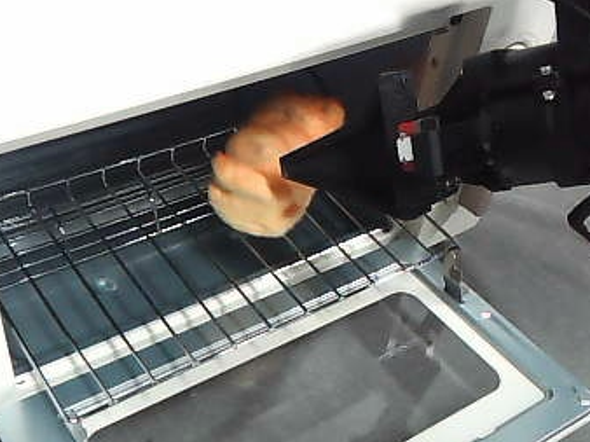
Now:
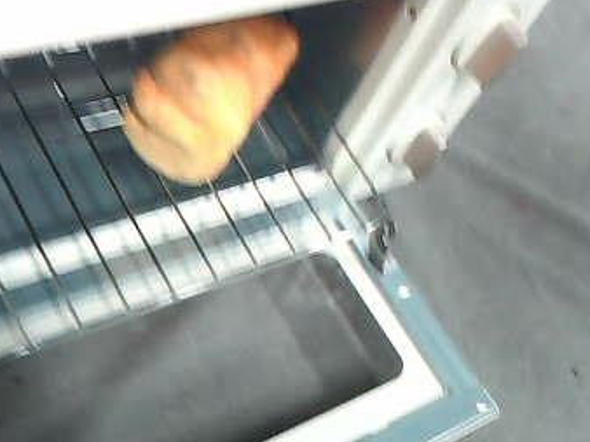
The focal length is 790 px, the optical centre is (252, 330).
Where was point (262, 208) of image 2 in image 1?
[345, 260]
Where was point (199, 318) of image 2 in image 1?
[303, 371]
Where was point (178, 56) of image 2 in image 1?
[245, 136]
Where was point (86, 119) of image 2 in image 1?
[179, 220]
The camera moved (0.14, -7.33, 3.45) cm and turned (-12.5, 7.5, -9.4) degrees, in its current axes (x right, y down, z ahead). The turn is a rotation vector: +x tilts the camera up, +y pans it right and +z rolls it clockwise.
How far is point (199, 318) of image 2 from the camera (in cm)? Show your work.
Same point in image 1: (303, 371)
Lens distortion: small
Without the rotation = (303, 371) rotated by (12.5, -7.5, 9.4) degrees = (206, 197)
Parallax in y = 197 - 318 = -121 px
Pixels from centre = 197 - 330 = -133 px
Depth = (focal length * move down - pixels from centre * move ahead) / parallax = (790 * (-7.33) - (-133) * 3.45) / (-121) = (-5790.7 - (-458.85)) / (-121) = -5331.85 / (-121) = 44.1 cm
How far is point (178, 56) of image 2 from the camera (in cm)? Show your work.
Same point in image 1: (245, 136)
Lens distortion: small
Without the rotation = (245, 136) rotated by (12.5, -7.5, 9.4) degrees = (186, -69)
Parallax in y = -69 - 56 = -125 px
Pixels from centre = -69 - 330 = -399 px
Depth = (focal length * move down - pixels from centre * move ahead) / parallax = (790 * (-7.33) - (-399) * 3.45) / (-125) = (-5790.7 - (-1376.55)) / (-125) = -4414.15 / (-125) = 35.3 cm
